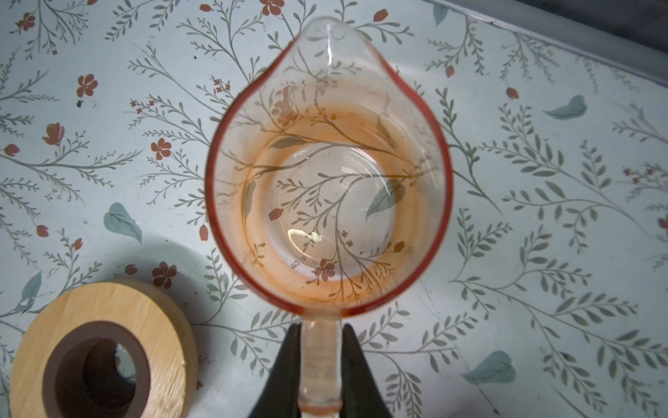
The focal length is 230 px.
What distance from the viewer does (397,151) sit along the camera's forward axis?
15.7 centimetres

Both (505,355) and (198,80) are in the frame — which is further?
(198,80)

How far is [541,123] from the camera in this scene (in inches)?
6.14

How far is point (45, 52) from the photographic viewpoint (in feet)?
0.573

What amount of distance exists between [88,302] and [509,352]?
0.250 metres

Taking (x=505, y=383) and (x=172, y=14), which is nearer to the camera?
(x=505, y=383)

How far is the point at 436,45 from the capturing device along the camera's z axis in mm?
163

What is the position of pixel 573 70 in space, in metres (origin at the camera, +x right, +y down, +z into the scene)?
(0.170, -0.084, 0.158)

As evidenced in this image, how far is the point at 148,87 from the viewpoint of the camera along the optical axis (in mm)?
169

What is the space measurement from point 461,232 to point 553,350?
85 mm

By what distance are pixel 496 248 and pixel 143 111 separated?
0.257m

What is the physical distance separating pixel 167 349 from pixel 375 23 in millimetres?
232

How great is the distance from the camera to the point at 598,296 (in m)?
0.146

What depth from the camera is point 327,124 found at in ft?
0.526

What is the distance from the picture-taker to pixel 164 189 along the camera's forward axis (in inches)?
6.39

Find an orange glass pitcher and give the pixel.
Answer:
(325, 181)

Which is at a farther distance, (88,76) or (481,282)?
(88,76)

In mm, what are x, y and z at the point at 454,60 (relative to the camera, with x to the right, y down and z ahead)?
(92, -93, 162)
